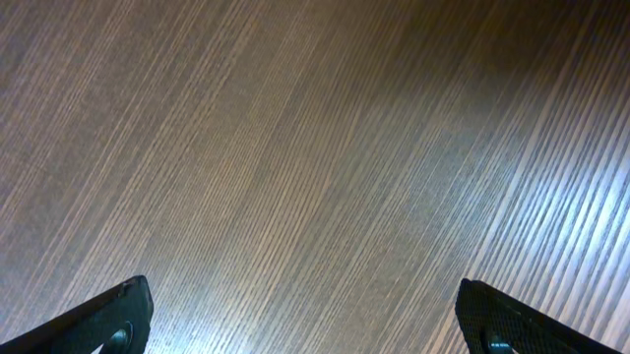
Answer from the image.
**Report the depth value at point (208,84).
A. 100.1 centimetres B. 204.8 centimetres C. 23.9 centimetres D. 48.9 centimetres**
C

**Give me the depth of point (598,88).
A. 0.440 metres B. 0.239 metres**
B

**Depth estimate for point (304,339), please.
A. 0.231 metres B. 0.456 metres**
A

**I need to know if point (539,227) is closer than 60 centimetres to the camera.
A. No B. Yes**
B

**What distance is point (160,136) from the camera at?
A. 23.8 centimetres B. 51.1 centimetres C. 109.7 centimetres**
A

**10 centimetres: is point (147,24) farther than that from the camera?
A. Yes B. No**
A

